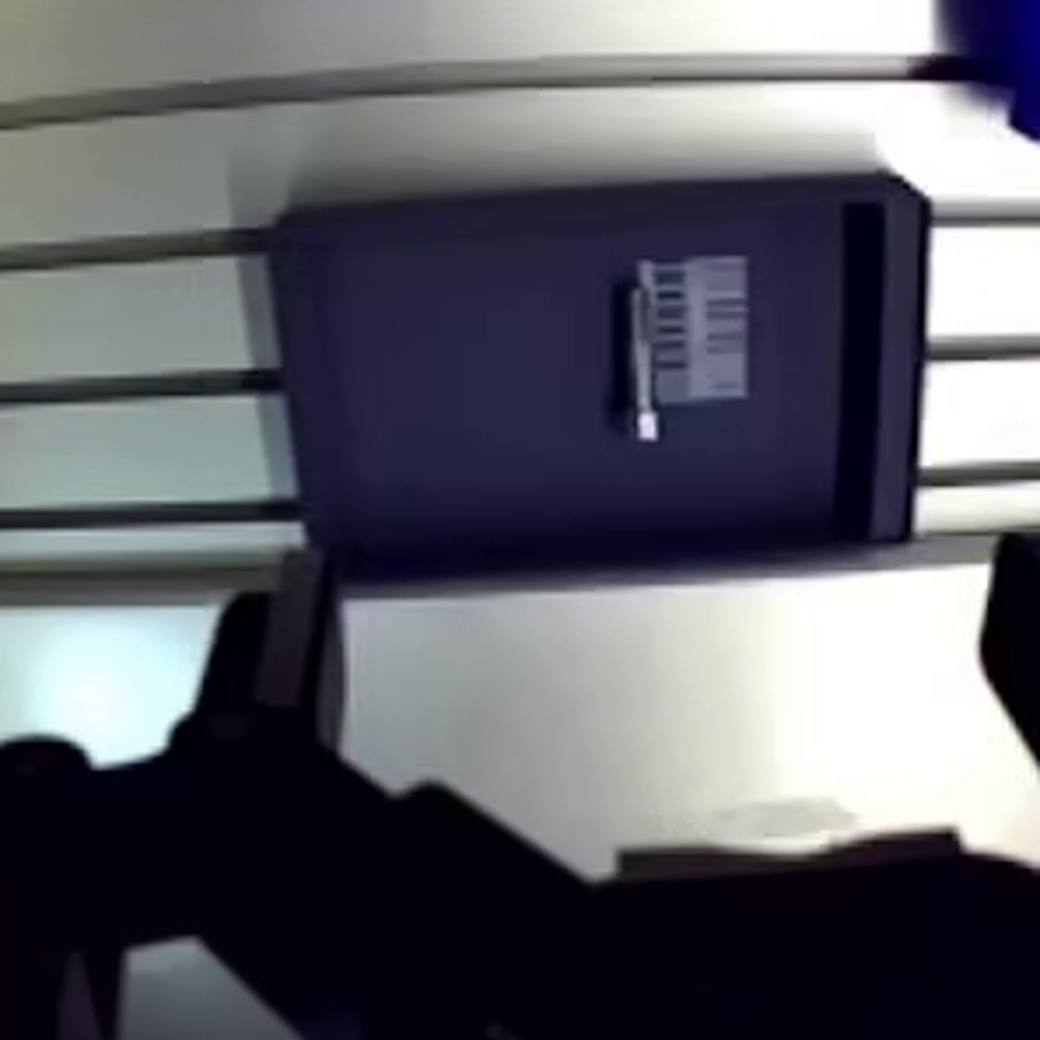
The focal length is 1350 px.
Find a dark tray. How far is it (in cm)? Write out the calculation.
Position in the image: (477, 470)
Edges: (287, 394), (920, 364)
Apparent size = sqrt((920 - 287)^2 + (394 - 364)^2) = 634 px
True size ≈ 20.8 cm
Depth = focal length * true size / apparent size = 1350 * 20.8 / 634 = 44.3 cm
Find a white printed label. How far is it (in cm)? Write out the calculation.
Position in the image: (698, 330)
Edges: (651, 332), (746, 328)
Apparent size = sqrt((746 - 651)^2 + (332 - 328)^2) = 95 px
True size ≈ 3.2 cm
Depth = focal length * true size / apparent size = 1350 * 3.2 / 95 = 45.5 cm
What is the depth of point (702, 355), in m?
0.447
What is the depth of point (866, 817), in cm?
52.1
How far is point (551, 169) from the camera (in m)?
0.429
